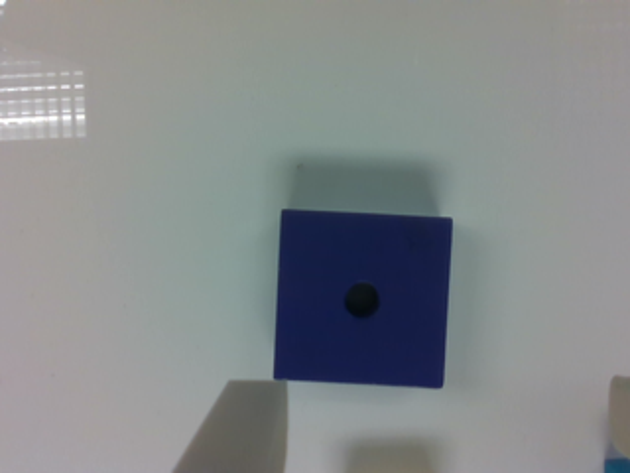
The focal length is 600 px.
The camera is 30.7 centimeters above the table.
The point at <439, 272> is 2.8 centimeters above the table.
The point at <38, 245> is 0.0 centimeters above the table.
